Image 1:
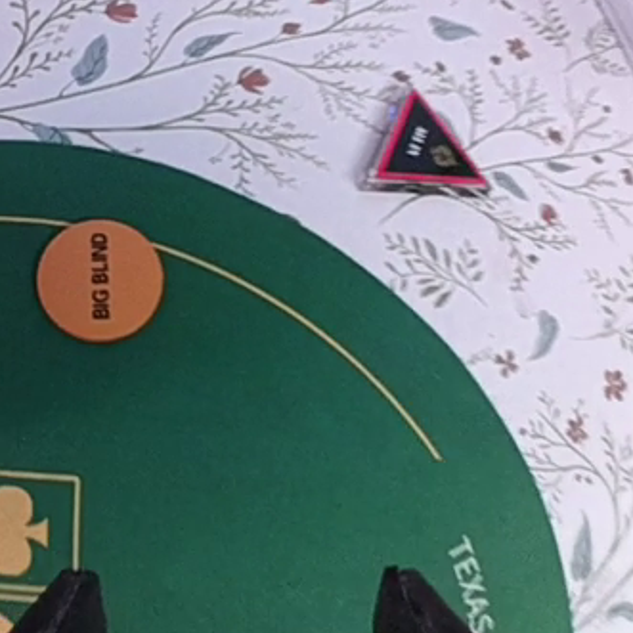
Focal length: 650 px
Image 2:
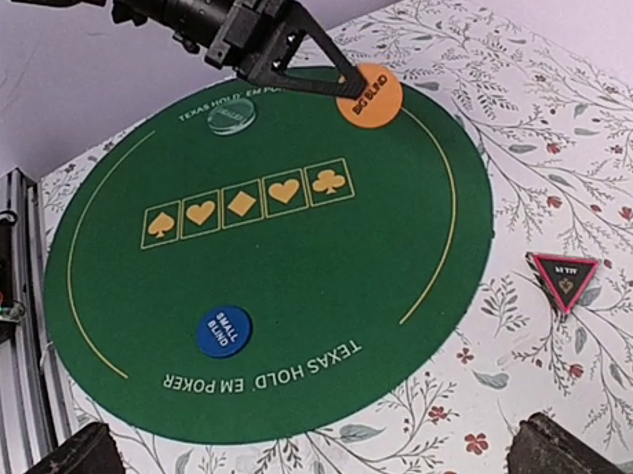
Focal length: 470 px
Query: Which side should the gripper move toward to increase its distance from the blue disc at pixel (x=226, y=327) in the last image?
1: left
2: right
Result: 2
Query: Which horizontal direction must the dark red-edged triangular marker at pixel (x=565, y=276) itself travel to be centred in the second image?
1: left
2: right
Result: 1
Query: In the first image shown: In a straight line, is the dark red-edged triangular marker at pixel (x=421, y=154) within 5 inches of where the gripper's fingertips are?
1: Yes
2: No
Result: 2
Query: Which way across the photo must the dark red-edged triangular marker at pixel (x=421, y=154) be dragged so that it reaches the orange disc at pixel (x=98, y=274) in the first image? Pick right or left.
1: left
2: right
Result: 1
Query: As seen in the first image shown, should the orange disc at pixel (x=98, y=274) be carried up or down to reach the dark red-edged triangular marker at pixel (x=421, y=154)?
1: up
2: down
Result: 1
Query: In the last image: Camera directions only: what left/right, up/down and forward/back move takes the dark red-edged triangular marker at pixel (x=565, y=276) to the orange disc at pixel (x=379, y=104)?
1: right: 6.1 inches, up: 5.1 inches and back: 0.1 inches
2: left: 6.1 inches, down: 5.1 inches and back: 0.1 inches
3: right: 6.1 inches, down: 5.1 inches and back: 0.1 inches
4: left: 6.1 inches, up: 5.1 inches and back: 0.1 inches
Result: 4
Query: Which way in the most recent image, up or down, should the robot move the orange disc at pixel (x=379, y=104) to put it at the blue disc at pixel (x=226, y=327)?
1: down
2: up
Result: 1
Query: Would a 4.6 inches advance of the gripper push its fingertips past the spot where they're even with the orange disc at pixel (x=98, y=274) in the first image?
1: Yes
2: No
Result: 2
